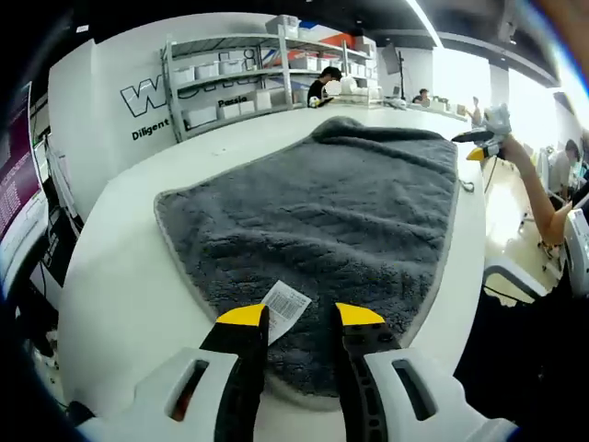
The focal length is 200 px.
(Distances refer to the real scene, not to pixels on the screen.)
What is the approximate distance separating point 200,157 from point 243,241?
44.7cm

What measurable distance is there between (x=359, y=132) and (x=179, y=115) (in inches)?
76.17

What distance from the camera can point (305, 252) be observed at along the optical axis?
151 millimetres

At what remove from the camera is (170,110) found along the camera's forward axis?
1.772m

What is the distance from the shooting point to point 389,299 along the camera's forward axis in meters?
0.116

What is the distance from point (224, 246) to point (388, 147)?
35.0 centimetres

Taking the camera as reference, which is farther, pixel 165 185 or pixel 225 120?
pixel 225 120

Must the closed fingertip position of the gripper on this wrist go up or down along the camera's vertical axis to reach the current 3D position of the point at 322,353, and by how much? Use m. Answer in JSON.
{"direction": "down", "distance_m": 0.026}

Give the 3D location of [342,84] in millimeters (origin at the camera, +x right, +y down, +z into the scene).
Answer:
(332, -1019, 1185)

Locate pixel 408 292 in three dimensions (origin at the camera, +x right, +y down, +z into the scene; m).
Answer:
(0.077, 0.051, 0.116)

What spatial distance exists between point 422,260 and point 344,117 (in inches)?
14.73

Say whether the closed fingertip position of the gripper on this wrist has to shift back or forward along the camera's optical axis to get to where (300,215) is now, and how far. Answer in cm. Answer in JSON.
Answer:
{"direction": "forward", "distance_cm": 7.2}

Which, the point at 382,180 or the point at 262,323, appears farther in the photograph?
the point at 382,180

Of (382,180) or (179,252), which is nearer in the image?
(179,252)

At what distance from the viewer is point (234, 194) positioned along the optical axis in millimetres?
249

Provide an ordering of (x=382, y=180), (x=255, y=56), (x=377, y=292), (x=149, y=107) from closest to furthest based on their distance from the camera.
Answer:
(x=377, y=292)
(x=382, y=180)
(x=149, y=107)
(x=255, y=56)

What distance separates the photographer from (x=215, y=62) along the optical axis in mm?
1589

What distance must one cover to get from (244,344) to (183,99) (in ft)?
9.177

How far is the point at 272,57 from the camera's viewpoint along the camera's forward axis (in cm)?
231.1

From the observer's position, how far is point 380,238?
0.159m

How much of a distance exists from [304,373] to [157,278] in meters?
0.162

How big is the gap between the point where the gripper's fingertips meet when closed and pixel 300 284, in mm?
12

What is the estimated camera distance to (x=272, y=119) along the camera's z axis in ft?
3.045

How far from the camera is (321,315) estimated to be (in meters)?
0.115

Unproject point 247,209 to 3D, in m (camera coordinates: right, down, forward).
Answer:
(-0.059, -0.012, 0.217)

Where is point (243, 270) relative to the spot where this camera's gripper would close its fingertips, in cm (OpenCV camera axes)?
(-4.2, -1.0, 2.5)

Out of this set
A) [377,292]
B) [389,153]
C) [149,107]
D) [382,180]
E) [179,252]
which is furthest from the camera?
[149,107]
